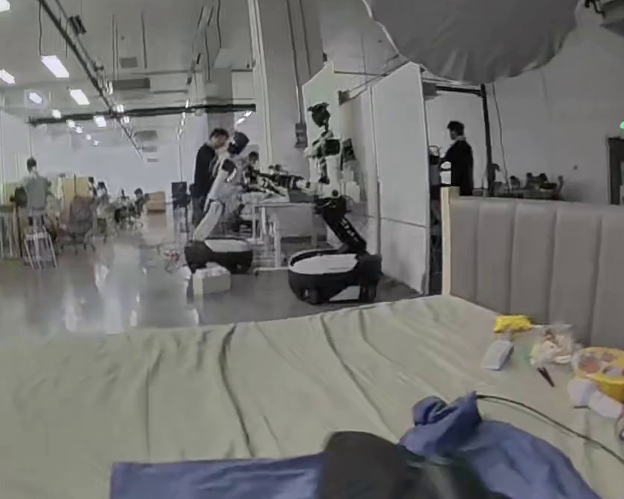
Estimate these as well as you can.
- distance from camera to pixel 163,285 in meters? Number only.
= 4.06
- From this vantage point, how far off is pixel 521,217 in meters? Number only.
= 1.22
- Give me the depth of pixel 347,24. (Unit: meters) Number only.
= 7.21
- Distance of pixel 329,143 from the lens in meters? Number only.
= 3.14
- Quick check: how far is pixel 374,197 from pixel 329,143 in meters? Number only.
= 1.11
- Check which of pixel 271,60 and pixel 374,197 is farther from the camera.
= pixel 271,60
